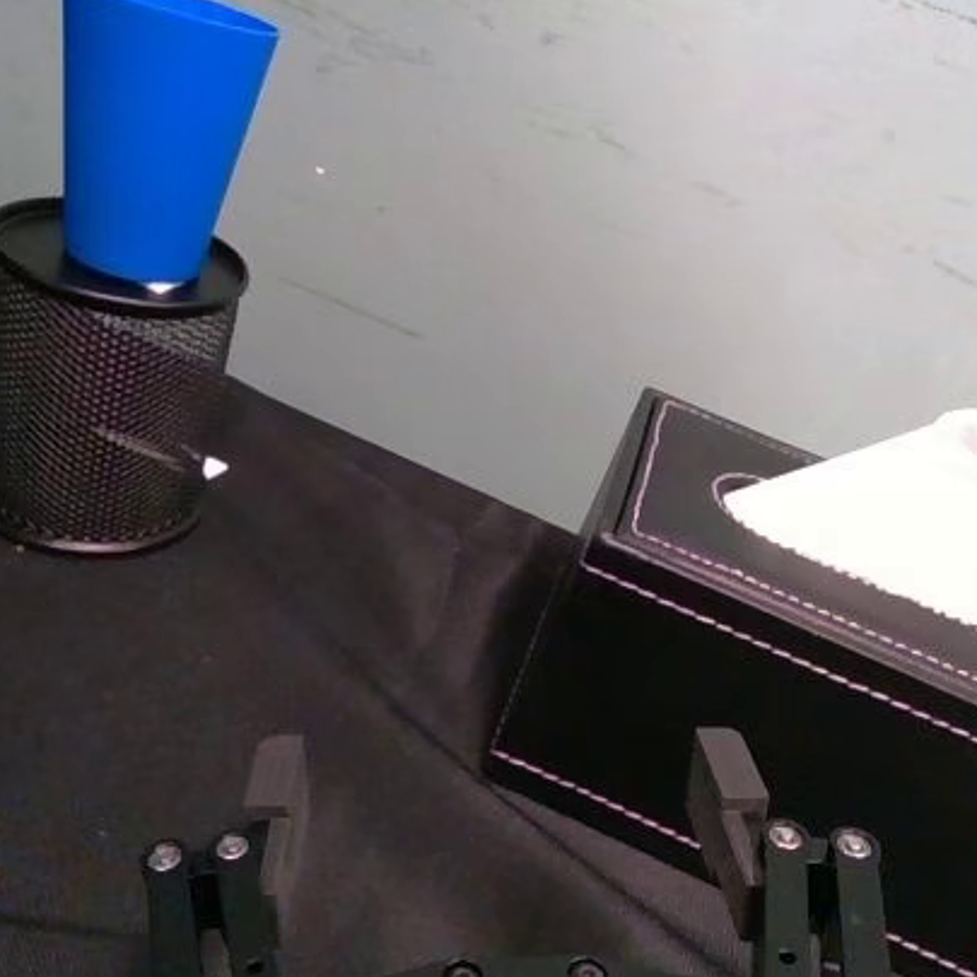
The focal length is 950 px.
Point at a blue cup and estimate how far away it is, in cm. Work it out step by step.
Position in the image: (167, 63)
Opposite edges: (66, 109), (235, 159)
Apparent size = √((235 - 66)² + (159 - 109)²) = 176 px
True size ≈ 5.0 cm
Depth = focal length × true size / apparent size = 950 × 5.0 / 176 = 27.0 cm
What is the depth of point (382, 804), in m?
0.270
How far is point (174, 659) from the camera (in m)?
0.295
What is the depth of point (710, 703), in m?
0.257
